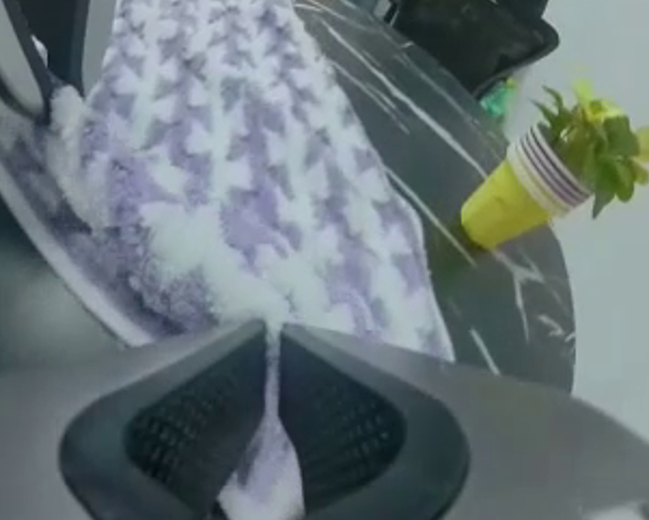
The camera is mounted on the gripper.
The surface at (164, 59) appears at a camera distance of 204 millimeters.
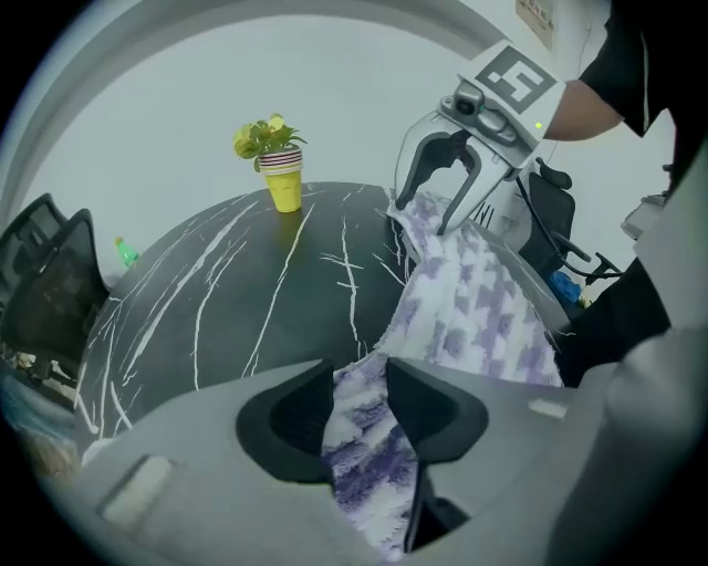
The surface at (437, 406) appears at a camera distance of 62 millimeters.
